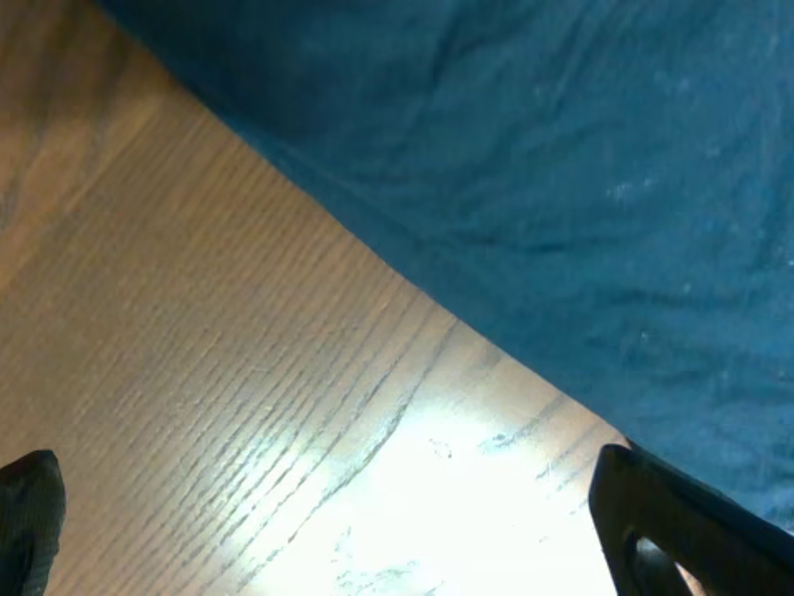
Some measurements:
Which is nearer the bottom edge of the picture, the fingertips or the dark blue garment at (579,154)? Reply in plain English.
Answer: The fingertips are closer to the bottom edge than the dark blue garment at (579,154).
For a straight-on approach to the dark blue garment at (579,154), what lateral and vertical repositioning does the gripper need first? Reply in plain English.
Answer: The horizontal and vertical correction to target the dark blue garment is 100 millimetres to the right and 34 millimetres up.
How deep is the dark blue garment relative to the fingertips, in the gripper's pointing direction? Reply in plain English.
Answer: To be level with the dark blue garment, the gripper must still advance 143 millimetres.
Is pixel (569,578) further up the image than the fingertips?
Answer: No.
